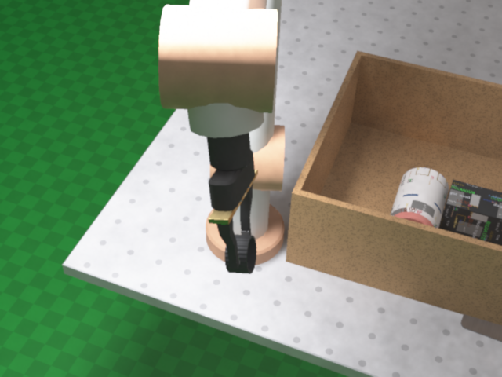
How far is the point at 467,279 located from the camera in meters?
1.26

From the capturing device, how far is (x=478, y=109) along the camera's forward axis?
1.51m

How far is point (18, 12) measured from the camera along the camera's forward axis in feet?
10.93

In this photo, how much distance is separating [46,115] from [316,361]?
6.213 ft

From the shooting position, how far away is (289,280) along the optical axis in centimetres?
136.0

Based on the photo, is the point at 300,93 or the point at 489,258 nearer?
the point at 489,258

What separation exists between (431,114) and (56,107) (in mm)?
1725

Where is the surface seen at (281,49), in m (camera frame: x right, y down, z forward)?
(0.069, -0.310, 1.810)

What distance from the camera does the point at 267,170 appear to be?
1.24 meters

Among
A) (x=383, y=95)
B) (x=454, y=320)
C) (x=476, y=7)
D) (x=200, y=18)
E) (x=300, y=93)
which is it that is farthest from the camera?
(x=476, y=7)

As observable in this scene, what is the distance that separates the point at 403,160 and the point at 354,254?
32.6 centimetres

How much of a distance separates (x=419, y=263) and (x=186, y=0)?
2.40 metres

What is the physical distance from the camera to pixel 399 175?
1538 millimetres

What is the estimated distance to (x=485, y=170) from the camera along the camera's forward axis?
155.5 cm

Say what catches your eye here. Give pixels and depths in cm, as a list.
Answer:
- jar (421, 196): 138.3 cm

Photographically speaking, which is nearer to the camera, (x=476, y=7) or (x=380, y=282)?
(x=380, y=282)

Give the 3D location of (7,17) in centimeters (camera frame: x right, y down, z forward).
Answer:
(-99.3, -69.6, 330.1)

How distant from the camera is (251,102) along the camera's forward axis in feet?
2.64
